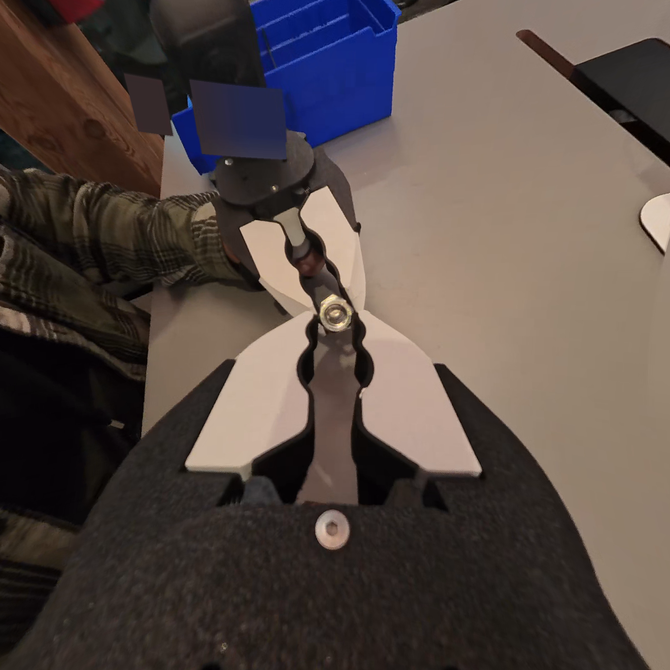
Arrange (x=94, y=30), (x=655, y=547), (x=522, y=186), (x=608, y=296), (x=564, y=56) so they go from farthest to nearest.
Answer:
(x=94, y=30) > (x=564, y=56) > (x=522, y=186) > (x=608, y=296) > (x=655, y=547)

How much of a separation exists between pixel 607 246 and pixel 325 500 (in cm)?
34.2

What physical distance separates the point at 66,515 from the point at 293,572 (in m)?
0.296

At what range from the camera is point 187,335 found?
32.7 cm

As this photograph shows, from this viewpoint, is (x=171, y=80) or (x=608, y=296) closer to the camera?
(x=608, y=296)

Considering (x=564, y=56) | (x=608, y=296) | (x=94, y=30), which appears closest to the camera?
(x=608, y=296)

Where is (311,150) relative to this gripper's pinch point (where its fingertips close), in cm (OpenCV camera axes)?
(-1.6, -12.0, 5.3)

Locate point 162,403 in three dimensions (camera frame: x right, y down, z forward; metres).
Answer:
(-0.184, 0.073, 0.298)

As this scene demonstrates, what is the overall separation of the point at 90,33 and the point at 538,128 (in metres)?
2.293

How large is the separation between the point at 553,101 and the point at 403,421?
1.581 feet

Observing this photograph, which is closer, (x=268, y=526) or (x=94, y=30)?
(x=268, y=526)

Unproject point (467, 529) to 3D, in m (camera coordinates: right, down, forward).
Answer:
(0.023, 0.034, 0.050)

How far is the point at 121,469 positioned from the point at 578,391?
0.287 m

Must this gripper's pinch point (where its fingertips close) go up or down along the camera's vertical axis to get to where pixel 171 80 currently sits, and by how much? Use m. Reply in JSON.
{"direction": "up", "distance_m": 1.513}

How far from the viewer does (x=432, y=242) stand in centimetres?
30.5

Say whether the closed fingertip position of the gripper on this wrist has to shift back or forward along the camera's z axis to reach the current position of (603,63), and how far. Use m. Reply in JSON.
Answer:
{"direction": "forward", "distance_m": 0.207}

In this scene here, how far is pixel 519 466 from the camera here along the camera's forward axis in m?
0.064

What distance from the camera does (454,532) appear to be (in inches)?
1.93

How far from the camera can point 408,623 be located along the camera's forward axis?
40mm

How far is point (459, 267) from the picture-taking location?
286mm

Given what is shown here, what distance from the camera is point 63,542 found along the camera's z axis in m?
0.219

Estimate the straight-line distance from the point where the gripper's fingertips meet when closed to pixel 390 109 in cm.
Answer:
39.9

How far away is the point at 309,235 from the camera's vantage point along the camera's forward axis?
0.636 ft

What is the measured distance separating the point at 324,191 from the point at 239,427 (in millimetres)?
173

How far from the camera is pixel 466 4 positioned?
471mm

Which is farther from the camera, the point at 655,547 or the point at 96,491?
the point at 96,491

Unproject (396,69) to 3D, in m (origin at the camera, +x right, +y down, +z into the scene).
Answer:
(0.097, -0.417, 0.442)
